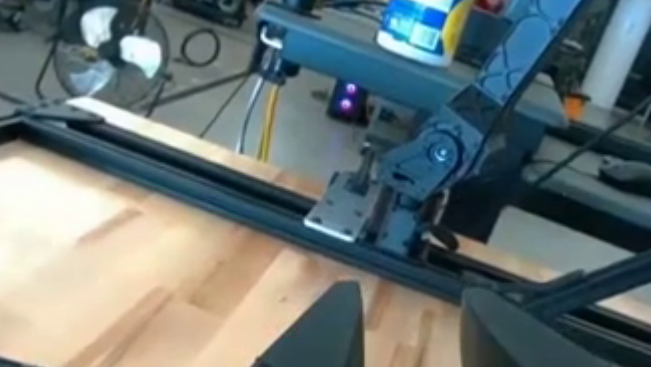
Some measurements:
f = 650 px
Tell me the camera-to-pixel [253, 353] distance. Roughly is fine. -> Approximately 418 millimeters.
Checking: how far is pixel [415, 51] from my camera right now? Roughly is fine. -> Looks like 862 millimeters.
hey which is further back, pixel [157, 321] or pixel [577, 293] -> Pixel [577, 293] is further.
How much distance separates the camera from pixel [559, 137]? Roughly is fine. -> It's about 1112 millimeters away.
